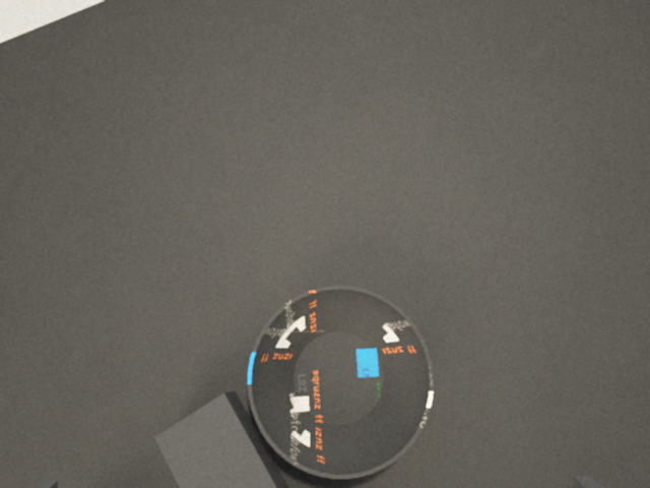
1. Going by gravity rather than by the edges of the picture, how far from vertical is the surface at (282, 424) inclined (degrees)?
36
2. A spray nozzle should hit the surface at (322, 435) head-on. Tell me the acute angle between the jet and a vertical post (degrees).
49
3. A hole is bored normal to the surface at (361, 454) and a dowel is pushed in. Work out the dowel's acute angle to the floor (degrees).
34
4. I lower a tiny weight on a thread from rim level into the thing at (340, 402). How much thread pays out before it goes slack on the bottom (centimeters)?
3.6
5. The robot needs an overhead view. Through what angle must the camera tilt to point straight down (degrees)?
15
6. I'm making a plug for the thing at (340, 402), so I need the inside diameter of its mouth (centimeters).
11.2
